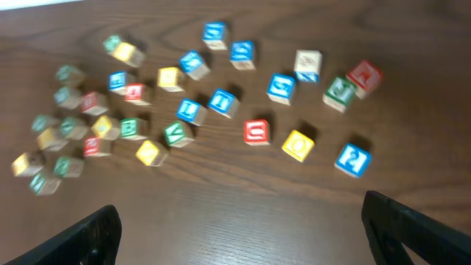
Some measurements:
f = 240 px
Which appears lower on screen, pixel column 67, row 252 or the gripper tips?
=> Pixel column 67, row 252
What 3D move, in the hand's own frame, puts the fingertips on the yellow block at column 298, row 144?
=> 8.2 cm right / 7.0 cm down / 19.7 cm forward
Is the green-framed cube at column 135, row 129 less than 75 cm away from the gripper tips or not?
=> Yes
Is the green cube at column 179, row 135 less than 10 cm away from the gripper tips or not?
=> No
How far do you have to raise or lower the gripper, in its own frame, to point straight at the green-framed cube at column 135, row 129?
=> 8.5 cm down
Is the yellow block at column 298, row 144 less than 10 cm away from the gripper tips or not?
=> No
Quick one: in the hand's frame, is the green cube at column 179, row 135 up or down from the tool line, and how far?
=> 8.3 cm down
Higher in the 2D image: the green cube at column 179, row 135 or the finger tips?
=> The green cube at column 179, row 135
